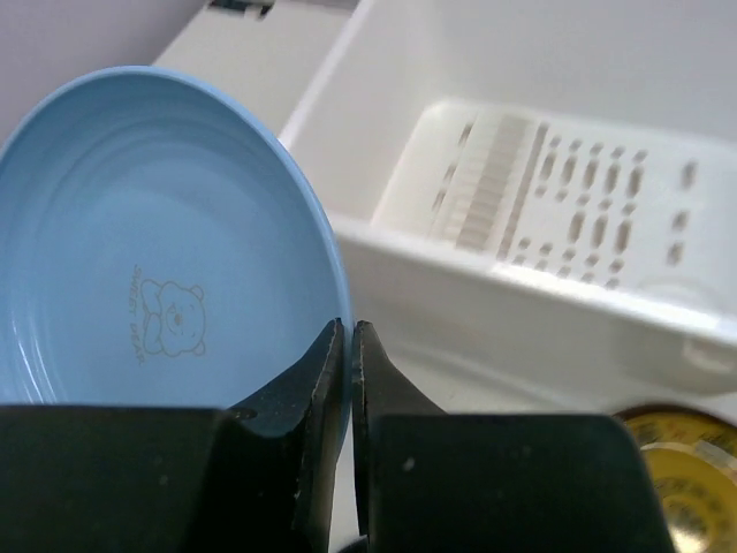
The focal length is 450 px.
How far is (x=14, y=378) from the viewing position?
0.206m

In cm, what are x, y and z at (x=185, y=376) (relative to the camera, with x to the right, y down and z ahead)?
(-7.9, 4.0, 19.3)

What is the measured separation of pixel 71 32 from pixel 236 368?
0.610 meters

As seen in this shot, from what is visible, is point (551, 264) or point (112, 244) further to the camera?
point (551, 264)

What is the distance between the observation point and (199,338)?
0.192m

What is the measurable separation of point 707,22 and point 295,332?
372 mm

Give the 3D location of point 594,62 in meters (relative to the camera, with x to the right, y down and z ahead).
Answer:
(0.191, -0.187, 0.378)

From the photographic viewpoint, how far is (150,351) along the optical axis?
0.199 metres

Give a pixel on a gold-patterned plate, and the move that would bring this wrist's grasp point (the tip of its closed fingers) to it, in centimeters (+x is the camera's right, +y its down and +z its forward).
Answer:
[679, 461], offset (21.9, 10.5, 15.6)

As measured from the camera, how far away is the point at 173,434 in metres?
0.034

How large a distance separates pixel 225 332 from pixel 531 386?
0.834ft

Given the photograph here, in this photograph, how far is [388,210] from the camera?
0.424 meters

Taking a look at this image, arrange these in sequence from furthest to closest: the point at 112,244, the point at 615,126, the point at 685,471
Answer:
the point at 615,126 > the point at 685,471 > the point at 112,244

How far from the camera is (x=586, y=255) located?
367mm

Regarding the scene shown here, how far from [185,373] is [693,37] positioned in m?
0.414

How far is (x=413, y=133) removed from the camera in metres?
0.451

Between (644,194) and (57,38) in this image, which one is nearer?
(644,194)

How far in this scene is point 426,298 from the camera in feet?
1.064
